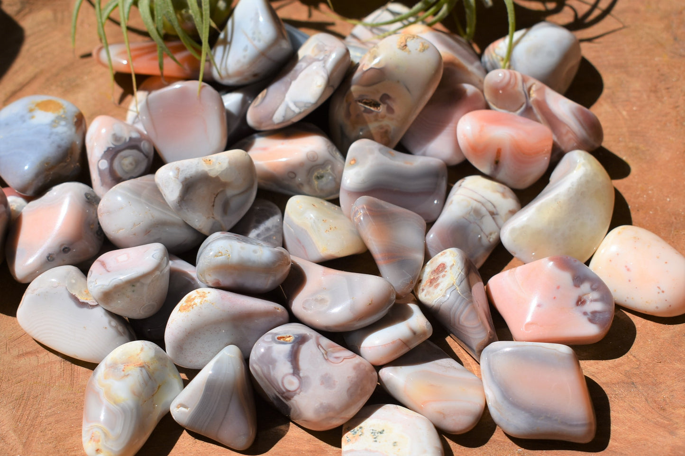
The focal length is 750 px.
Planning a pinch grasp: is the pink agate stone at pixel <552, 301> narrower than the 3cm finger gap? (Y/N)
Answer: Y
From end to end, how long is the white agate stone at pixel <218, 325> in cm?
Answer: 2.6cm
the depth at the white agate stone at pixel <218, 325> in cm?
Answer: 15.8cm
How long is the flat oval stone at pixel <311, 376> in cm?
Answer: 2.5cm
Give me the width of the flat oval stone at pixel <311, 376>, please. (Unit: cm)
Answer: 1.8cm
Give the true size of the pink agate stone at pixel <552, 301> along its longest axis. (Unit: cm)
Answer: 2.8cm
